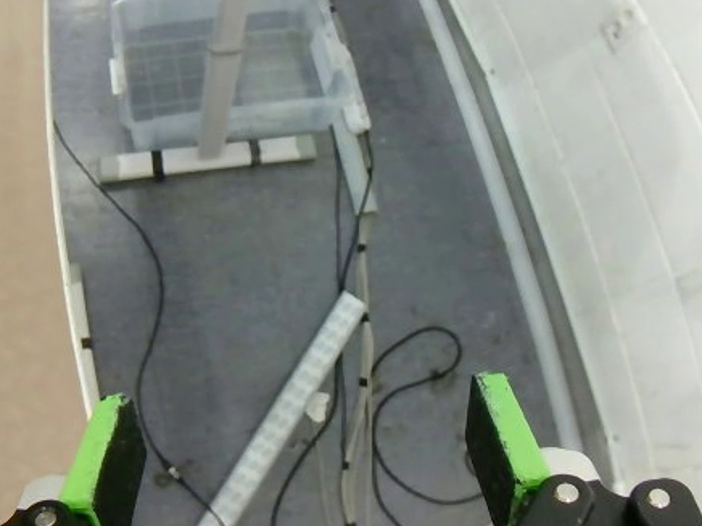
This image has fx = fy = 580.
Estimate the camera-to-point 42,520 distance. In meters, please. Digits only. 0.09
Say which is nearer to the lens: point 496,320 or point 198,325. point 198,325
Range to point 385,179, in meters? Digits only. 1.42
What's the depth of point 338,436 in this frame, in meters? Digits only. 1.20
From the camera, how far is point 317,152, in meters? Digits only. 1.39
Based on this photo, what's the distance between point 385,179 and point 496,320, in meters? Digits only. 0.44
